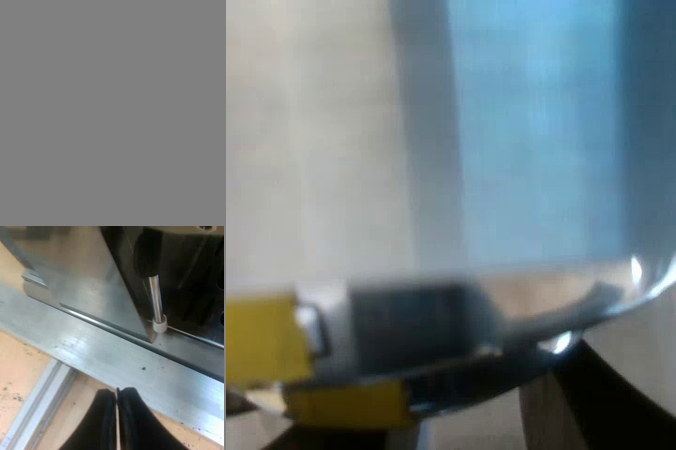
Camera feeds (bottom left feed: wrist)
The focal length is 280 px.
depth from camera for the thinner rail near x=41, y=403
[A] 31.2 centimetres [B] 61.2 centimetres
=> [A]
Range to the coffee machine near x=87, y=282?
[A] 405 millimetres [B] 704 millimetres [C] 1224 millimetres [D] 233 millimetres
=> [D]
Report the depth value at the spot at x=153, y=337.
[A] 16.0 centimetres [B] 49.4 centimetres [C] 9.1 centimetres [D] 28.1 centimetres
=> [D]
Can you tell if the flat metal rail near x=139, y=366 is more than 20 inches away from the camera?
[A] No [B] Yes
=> [A]
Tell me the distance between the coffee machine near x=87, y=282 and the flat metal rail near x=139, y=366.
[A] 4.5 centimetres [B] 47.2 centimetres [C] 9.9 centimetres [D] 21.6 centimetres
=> [C]
